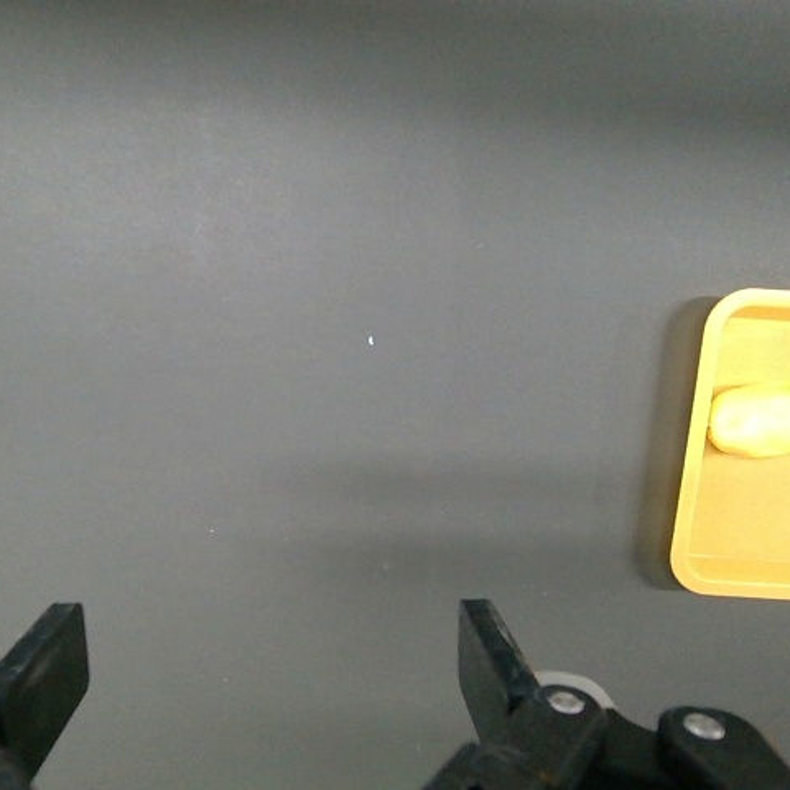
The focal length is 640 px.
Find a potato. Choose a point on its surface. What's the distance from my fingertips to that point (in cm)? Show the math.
Where the fingertips would meet: pixel (274, 643), depth ≈ 16.4 cm
Potato: pixel (771, 420), depth ≈ 51.8 cm
Ahead = object depth - fingertip depth = 51.8 - 16.4 = 35.4 cm
Right of the fingertips ≈ 38.4 cm
Down from the fingertips ≈ -4.7 cm
Total distance = √(ahead² + right² + down²) = √(35.4² + 38.4² + (-4.7)²) = 52.4 cm
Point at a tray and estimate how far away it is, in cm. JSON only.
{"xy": [697, 494], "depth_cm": 56.3}
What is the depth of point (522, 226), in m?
0.535
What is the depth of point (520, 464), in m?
0.564
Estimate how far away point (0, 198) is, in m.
0.532
